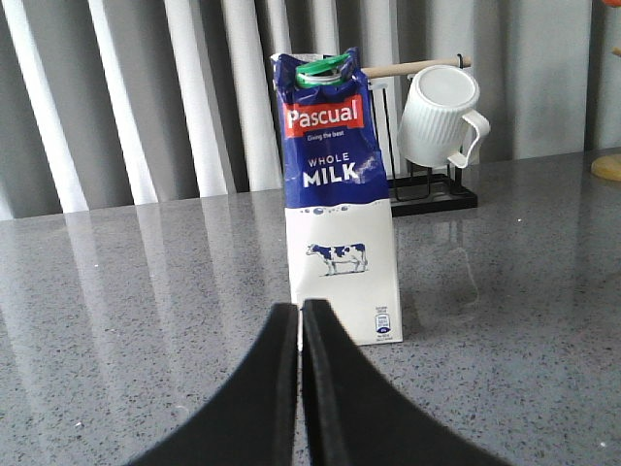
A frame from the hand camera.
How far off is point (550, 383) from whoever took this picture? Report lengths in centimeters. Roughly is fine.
I'd say 28 cm.

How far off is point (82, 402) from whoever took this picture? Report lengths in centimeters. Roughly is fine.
I'd say 31 cm.

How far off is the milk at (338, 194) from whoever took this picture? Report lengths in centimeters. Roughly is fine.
I'd say 29 cm.

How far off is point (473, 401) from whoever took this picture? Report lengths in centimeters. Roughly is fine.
I'd say 27 cm.

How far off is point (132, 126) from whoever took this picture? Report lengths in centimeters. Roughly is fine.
I'd say 72 cm.

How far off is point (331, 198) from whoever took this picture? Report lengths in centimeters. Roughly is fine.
I'd say 29 cm.

